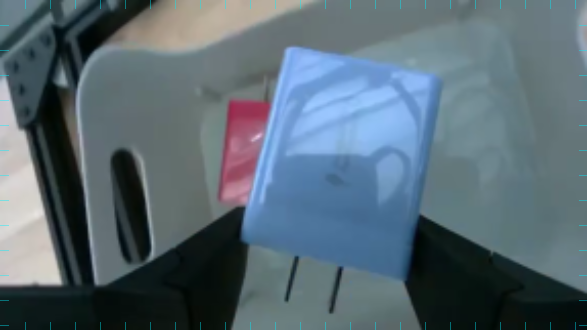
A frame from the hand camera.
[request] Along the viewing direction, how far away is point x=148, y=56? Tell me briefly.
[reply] 15.5 centimeters or so.
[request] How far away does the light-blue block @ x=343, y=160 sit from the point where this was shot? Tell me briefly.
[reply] Maybe 8.9 centimeters.
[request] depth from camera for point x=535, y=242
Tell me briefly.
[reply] 15.3 centimeters.
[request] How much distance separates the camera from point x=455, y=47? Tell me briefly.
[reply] Maybe 16.6 centimeters.
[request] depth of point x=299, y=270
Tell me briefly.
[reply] Around 19.2 centimeters.
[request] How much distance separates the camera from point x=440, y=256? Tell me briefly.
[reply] Close to 7.9 centimeters.
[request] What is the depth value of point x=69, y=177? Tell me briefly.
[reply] Approximately 25.4 centimeters.
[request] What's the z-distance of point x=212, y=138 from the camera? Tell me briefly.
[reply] 21.4 centimeters.
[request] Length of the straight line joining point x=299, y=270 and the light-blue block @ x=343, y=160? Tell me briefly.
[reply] Around 12.0 centimeters, point to point.
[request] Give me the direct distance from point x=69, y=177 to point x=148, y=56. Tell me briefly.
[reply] 15.6 centimeters or so.
